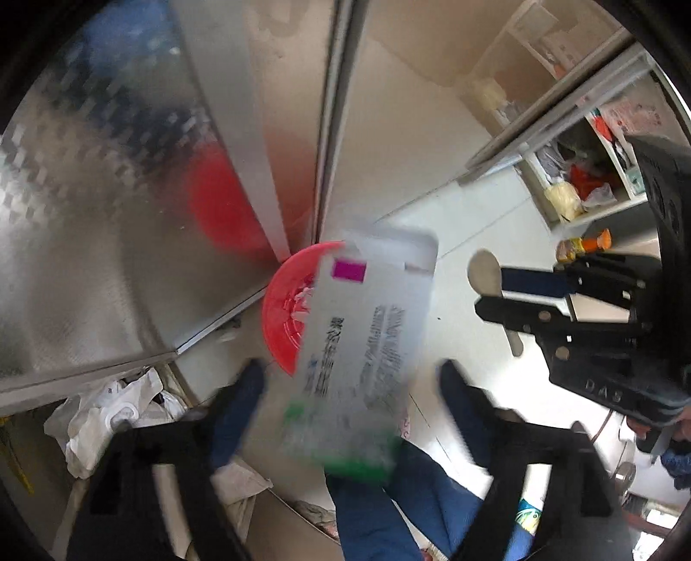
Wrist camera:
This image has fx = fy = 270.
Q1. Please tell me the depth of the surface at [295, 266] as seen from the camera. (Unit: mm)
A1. 390mm

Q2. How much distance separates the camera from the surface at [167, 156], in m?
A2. 0.085m

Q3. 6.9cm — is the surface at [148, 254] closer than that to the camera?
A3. nope

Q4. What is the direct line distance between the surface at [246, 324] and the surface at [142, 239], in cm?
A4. 46.2cm

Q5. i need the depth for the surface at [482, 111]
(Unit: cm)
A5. 24.5cm

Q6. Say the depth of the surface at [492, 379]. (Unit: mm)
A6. 649mm

